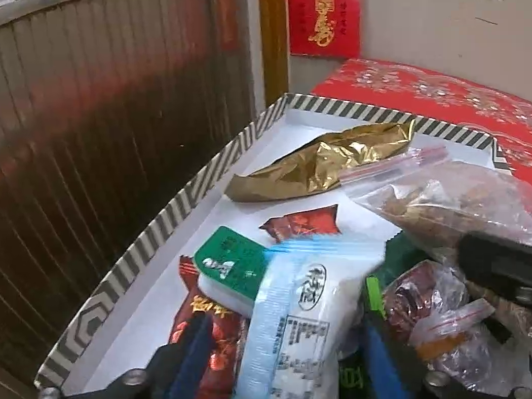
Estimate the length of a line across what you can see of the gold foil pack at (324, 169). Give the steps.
Physical size ≈ 3.9 cm
Endpoints: (311, 141), (332, 187)
Size in the image = √((332 − 311)² + (187 − 141)²) = 51 px
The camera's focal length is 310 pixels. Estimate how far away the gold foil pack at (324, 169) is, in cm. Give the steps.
Distance = focal length × physical size / size in the image = 310 × 3.9 / 51 = 23.7 cm
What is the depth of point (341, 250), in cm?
11.1
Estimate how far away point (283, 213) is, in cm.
22.1
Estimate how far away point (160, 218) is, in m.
0.170
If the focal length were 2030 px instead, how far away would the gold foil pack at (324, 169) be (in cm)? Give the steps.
Distance = focal length × physical size / size in the image = 2030 × 3.9 / 51 = 155.2 cm
